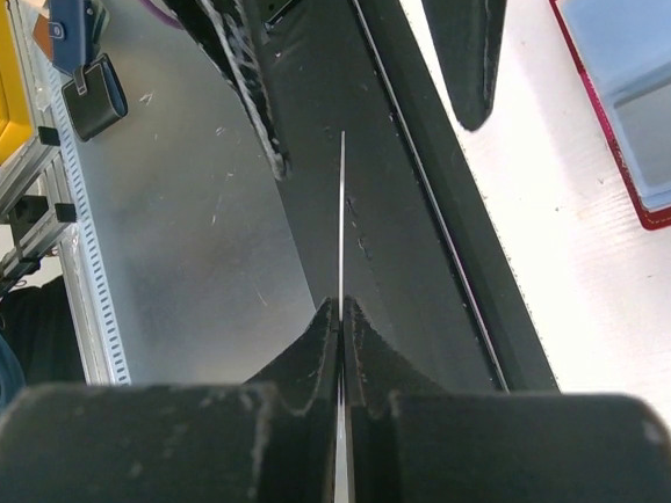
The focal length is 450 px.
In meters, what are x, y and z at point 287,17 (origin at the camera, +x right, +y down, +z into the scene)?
(-0.042, -0.206, 0.399)

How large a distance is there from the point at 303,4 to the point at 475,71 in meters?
0.32

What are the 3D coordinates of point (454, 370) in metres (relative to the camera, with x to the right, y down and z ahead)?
(0.085, 0.085, 0.320)

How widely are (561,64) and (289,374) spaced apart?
0.909 feet

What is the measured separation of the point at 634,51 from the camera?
245 millimetres

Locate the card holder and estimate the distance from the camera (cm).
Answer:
(653, 86), 24.0 cm

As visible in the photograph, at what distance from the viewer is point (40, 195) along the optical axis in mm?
730

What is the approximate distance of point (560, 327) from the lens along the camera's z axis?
11.00 inches

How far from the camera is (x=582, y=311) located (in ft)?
0.89

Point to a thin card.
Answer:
(343, 202)

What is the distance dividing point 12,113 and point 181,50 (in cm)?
195.0

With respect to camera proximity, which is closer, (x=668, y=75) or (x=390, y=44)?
(x=668, y=75)

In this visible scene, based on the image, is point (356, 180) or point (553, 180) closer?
point (553, 180)

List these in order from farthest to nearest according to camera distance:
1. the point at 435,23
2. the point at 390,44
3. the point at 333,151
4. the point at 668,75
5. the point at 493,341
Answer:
the point at 333,151 → the point at 390,44 → the point at 493,341 → the point at 668,75 → the point at 435,23

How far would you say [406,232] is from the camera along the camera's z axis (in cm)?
33.8

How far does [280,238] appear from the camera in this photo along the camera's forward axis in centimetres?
41.4

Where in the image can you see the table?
[600,306]

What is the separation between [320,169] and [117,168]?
1.093 ft

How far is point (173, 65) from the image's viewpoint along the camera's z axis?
1.653 ft

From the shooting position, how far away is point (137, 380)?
0.57 metres
